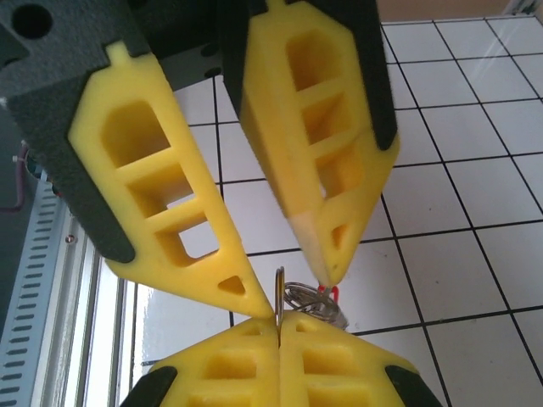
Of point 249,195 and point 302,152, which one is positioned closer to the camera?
point 302,152

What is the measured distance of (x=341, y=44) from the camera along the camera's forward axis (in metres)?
0.07

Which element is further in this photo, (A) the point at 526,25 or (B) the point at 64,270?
(A) the point at 526,25

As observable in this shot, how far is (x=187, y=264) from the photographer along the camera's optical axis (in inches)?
2.88

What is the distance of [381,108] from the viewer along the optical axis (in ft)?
0.24

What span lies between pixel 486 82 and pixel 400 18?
0.20m

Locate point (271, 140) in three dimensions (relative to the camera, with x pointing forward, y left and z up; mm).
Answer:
(79, 0, 16)

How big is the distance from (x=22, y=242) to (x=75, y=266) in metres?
0.07

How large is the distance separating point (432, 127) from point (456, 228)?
0.16 meters

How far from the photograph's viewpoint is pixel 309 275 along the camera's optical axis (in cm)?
37.4

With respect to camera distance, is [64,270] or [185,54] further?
[64,270]

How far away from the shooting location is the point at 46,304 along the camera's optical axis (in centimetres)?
34.9

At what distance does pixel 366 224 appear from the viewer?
8.1 cm

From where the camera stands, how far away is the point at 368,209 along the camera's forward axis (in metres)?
0.08

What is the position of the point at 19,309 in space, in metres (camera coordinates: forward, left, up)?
(0.346, 0.263, -0.107)

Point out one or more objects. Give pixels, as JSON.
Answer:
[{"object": "keyring", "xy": [279, 288]}]

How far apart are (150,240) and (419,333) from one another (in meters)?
0.36

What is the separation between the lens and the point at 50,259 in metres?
0.37
